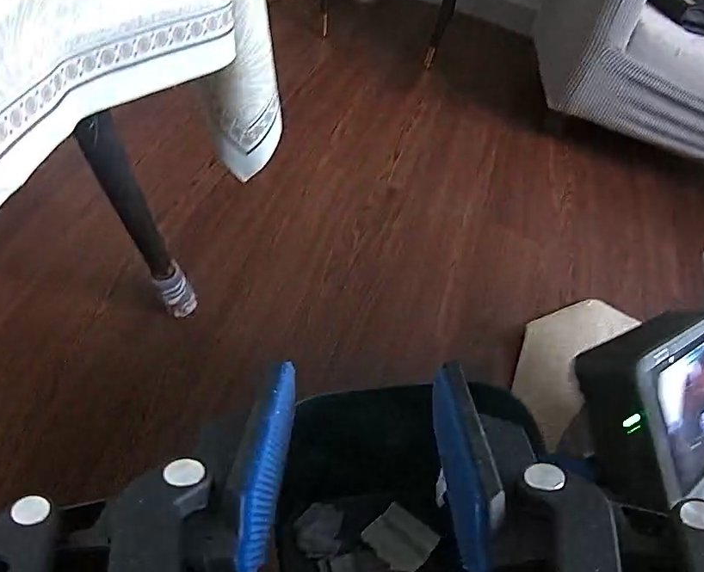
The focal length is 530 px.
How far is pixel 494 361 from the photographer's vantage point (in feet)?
2.549

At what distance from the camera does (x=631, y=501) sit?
14.8 centimetres

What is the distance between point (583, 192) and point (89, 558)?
3.812ft

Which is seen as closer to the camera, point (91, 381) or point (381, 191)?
point (91, 381)

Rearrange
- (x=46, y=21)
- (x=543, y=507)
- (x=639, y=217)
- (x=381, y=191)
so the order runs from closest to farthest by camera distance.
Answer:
(x=543, y=507), (x=46, y=21), (x=381, y=191), (x=639, y=217)

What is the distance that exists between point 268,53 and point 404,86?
843mm

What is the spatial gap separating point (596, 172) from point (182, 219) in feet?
2.986

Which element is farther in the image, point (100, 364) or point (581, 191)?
point (581, 191)

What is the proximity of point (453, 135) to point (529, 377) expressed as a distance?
1.938 ft

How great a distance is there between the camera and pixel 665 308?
0.898 meters

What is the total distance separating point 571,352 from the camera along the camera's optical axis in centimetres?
78.0

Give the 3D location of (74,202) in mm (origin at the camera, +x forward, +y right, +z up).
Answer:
(833, -490, 138)

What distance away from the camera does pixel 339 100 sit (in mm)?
1127

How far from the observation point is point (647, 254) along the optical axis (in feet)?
3.223

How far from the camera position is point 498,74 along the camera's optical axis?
4.369ft

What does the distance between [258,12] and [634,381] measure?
0.393 meters

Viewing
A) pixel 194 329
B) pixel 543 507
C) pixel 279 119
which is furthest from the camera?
pixel 194 329

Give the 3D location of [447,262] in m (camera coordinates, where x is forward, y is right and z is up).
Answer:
(0.884, 0.160, 0.038)

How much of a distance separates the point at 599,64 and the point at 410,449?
0.865m

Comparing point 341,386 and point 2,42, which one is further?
point 341,386

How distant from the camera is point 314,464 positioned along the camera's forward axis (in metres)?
0.515

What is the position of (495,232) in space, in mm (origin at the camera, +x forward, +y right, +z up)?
(945, 263, 96)

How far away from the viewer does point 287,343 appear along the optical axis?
0.745m
